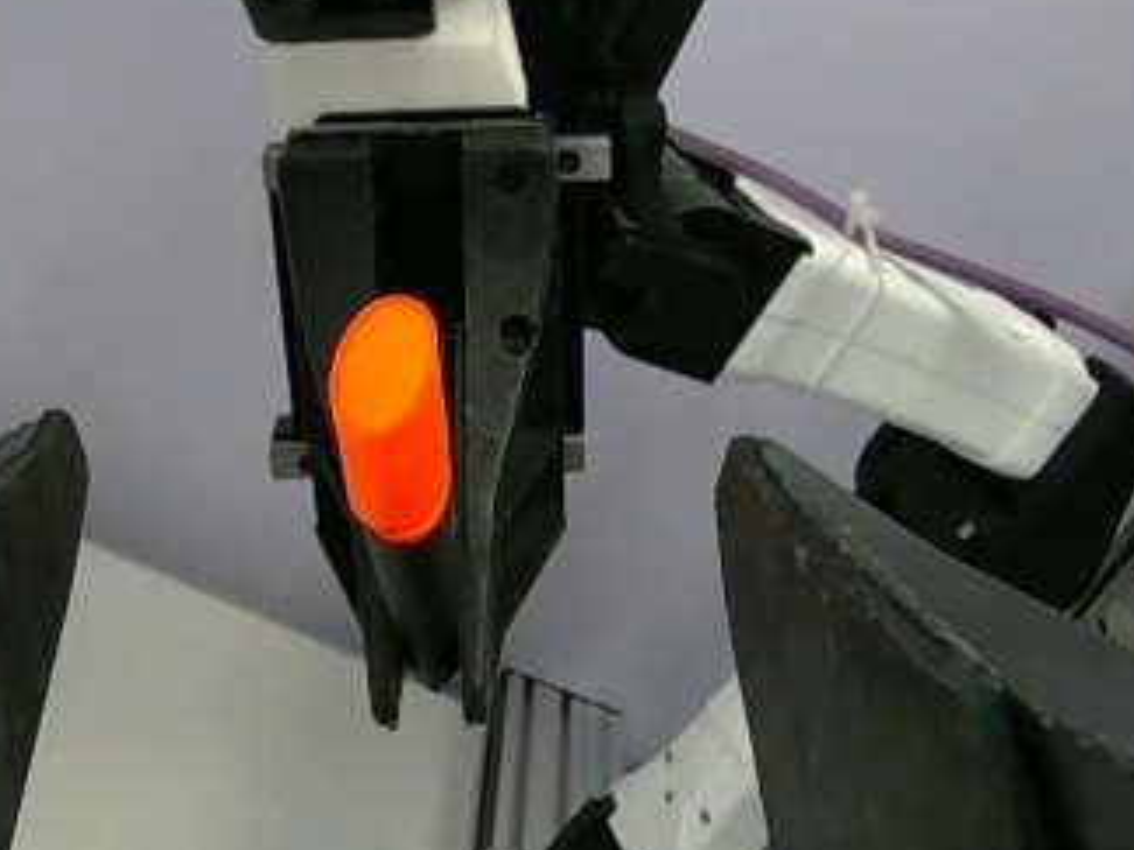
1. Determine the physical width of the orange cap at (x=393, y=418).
About 1.9 cm, judging by the image.
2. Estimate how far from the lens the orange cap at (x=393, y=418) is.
Roughly 21.0 cm.
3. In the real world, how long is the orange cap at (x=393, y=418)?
It comes to about 4.0 cm.
